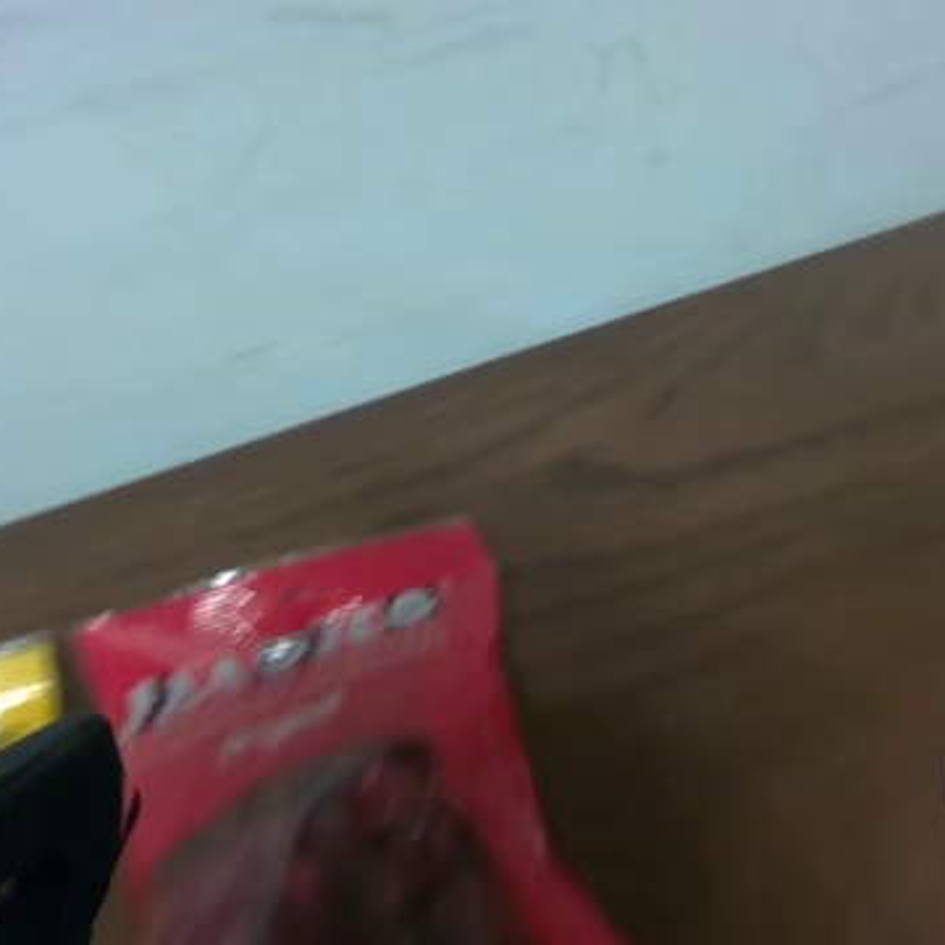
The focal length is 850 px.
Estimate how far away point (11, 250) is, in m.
0.271
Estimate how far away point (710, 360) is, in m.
0.352
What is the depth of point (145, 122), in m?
0.269
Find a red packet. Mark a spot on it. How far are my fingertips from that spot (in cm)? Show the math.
Where the fingertips would meet: at (520, 780), depth ~ 9.5 cm
Red packet: at (300, 686), depth ~ 21.8 cm
Forward = object depth - fingertip depth = 21.8 - 9.5 = 12.3 cm
Right of the fingertips ~ -5.7 cm
Down from the fingertips ~ 2.1 cm
Distance = sqrt(forward**2 + right**2 + down**2) = sqrt(12.3**2 + (-5.7)**2 + 2.1**2) = 13.7 cm
